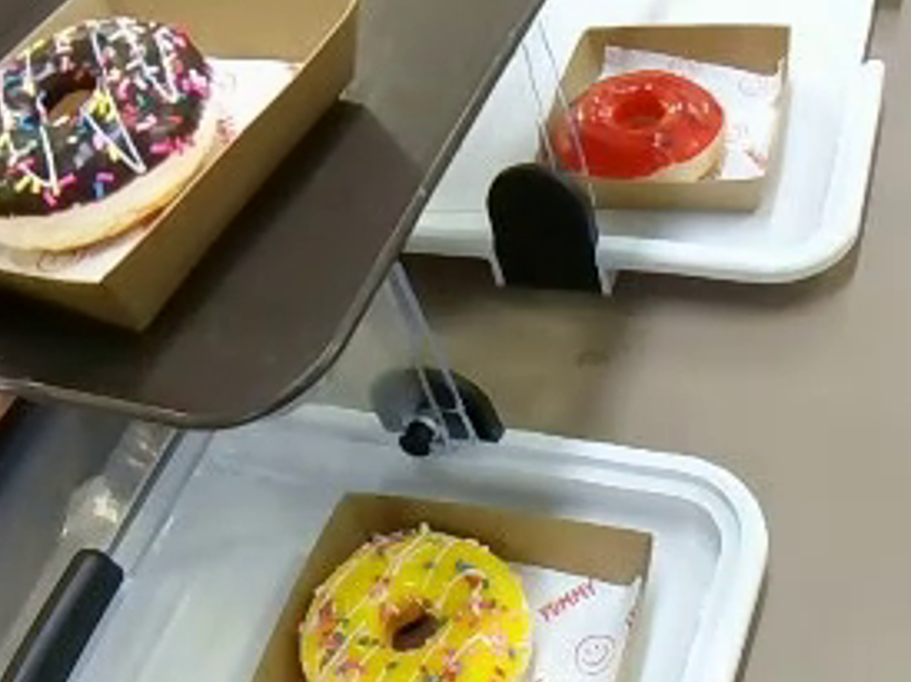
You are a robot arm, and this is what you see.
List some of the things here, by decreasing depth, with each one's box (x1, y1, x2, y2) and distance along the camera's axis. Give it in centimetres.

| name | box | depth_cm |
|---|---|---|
| brown cardboard box | [549, 23, 791, 213] | 69.6 |
| red donut | [549, 70, 725, 183] | 65.5 |

